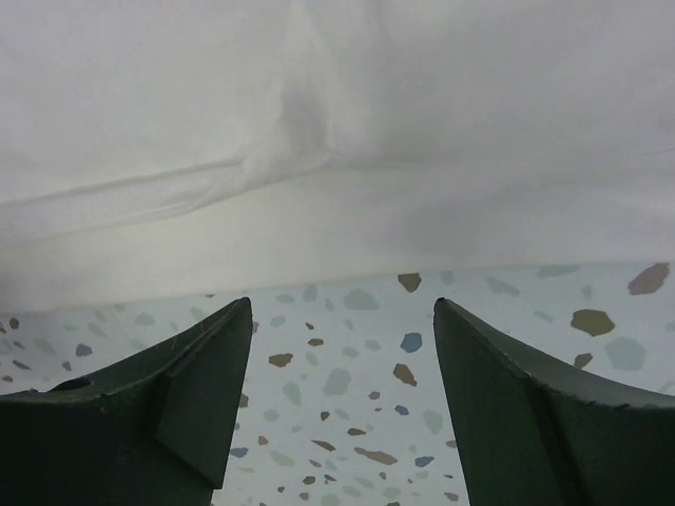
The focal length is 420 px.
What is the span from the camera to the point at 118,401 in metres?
0.06

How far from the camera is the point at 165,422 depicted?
0.08 meters

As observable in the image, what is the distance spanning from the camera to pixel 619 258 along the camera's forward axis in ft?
0.65

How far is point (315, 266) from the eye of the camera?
0.24 metres

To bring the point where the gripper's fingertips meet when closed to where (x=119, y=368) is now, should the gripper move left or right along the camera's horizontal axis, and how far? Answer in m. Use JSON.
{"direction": "left", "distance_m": 0.046}

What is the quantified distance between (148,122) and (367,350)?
0.18 metres

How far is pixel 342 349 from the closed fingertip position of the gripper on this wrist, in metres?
0.12

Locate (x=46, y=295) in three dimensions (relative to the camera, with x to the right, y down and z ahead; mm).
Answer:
(-220, 27, 301)

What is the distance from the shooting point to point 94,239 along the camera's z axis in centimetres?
26.6

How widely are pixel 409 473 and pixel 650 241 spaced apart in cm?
21.9

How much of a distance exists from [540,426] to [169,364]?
2.84 inches

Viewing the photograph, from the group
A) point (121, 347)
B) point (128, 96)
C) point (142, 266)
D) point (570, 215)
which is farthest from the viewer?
point (121, 347)

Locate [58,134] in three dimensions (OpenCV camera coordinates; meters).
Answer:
(-0.165, -0.072, 0.236)

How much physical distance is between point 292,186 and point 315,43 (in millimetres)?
69

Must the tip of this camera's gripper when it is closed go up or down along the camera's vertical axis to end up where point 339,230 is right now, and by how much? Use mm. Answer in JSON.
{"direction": "up", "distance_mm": 34}

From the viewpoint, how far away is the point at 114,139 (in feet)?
0.75

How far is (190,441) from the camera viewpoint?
0.09 meters

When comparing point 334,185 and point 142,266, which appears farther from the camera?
point 142,266

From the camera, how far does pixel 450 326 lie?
127 millimetres

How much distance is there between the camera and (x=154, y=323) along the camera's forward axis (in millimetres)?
288

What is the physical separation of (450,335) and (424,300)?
10.6 cm

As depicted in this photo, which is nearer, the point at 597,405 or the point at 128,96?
the point at 597,405

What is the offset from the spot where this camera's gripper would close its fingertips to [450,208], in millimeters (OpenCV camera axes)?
(53, -43, 55)

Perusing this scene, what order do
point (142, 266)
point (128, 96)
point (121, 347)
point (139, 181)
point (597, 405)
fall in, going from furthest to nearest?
1. point (121, 347)
2. point (142, 266)
3. point (139, 181)
4. point (128, 96)
5. point (597, 405)

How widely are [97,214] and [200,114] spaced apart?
103 mm

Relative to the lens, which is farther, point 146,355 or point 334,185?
point 334,185

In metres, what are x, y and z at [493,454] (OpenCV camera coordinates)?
(0.032, 0.043, 0.091)
